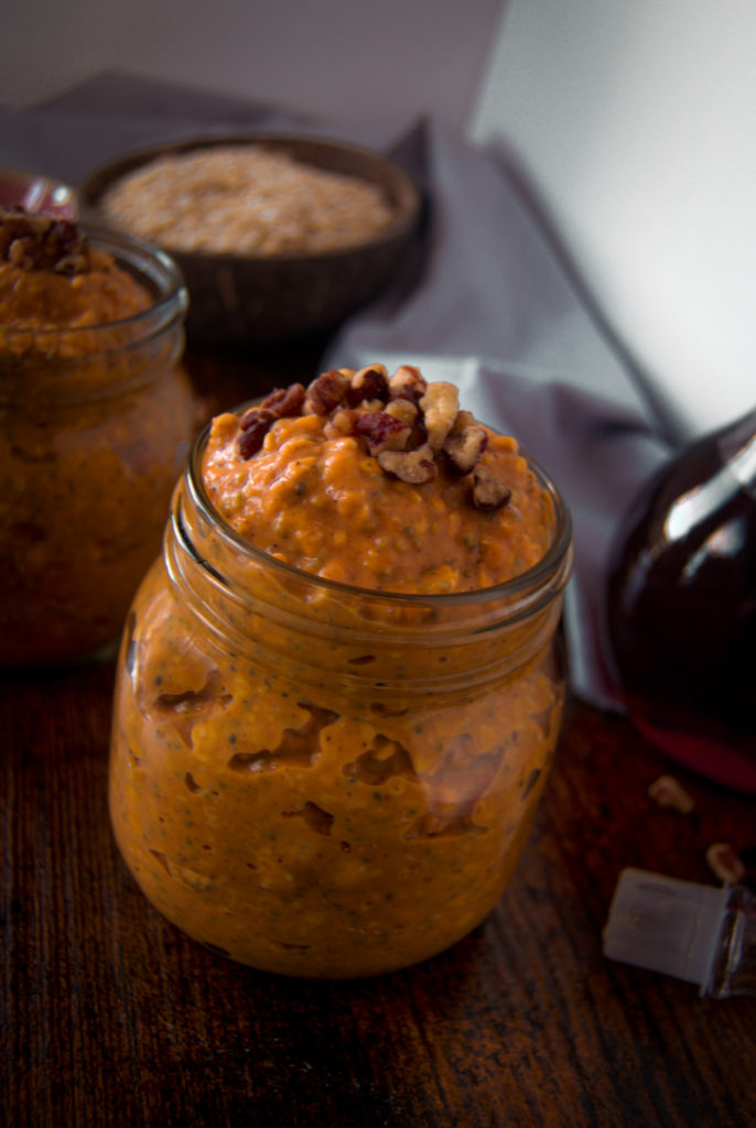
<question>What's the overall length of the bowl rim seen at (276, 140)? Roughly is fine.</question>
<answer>13 cm</answer>
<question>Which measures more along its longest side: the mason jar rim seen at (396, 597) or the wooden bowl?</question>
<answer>the wooden bowl</answer>
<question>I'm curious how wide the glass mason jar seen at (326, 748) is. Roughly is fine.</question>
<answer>9 cm</answer>
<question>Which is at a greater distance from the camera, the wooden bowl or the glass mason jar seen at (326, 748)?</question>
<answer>the wooden bowl</answer>
